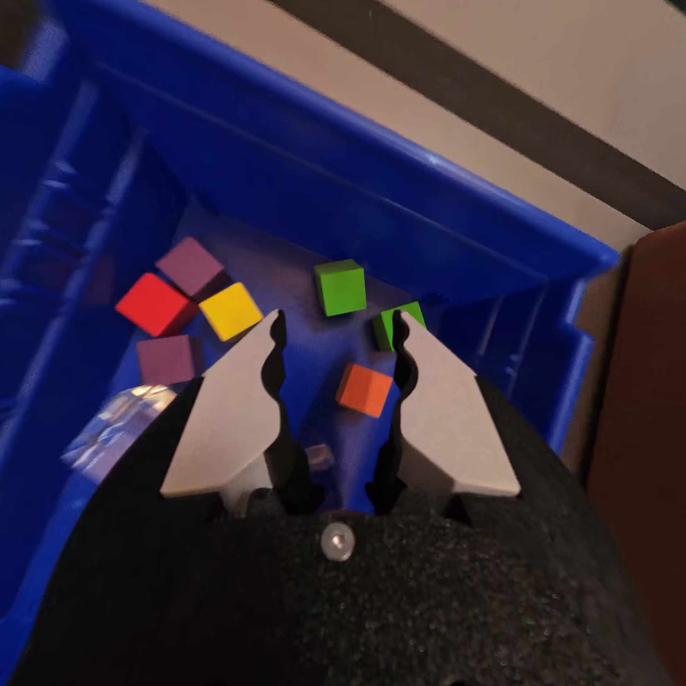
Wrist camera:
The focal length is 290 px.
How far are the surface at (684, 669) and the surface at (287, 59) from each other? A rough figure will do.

roughly 40cm

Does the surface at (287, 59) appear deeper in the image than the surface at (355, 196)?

yes

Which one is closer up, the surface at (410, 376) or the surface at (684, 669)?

the surface at (410, 376)

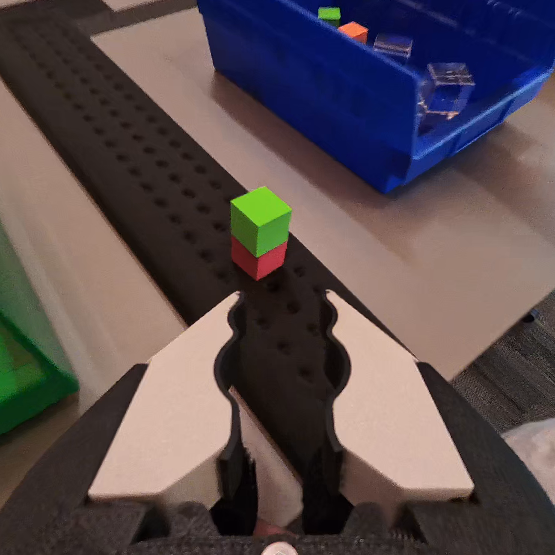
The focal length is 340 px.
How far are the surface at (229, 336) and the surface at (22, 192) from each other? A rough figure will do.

roughly 31cm

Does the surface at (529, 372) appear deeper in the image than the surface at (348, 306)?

yes

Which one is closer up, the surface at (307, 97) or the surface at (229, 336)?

the surface at (229, 336)

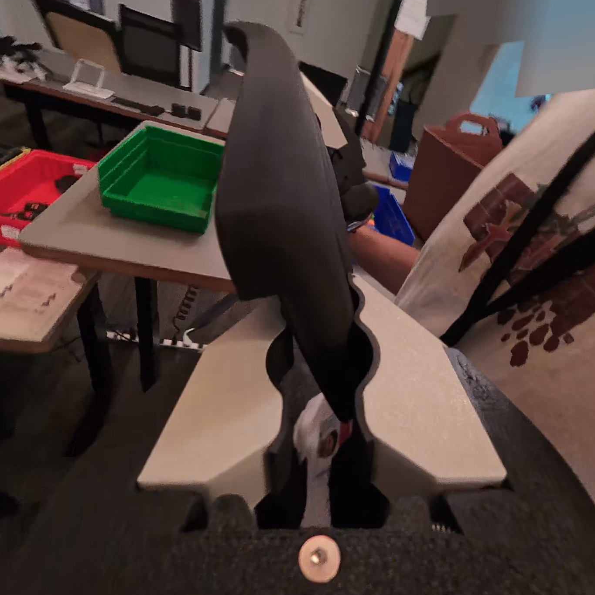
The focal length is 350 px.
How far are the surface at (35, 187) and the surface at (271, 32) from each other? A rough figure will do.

roughly 139cm

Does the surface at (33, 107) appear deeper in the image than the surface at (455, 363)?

yes

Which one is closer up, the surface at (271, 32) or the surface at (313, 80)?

the surface at (271, 32)

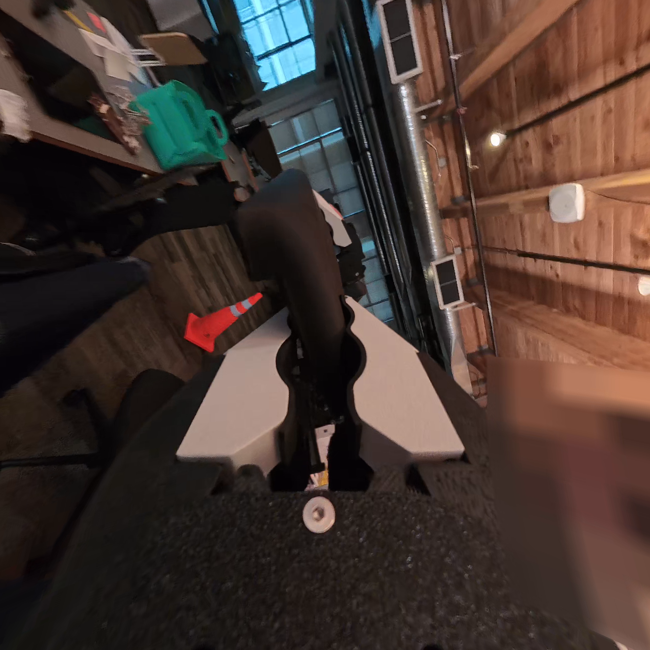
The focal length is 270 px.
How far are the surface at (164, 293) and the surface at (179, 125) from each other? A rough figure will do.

roughly 126cm

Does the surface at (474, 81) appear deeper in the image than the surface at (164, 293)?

yes

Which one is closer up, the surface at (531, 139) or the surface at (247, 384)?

the surface at (247, 384)

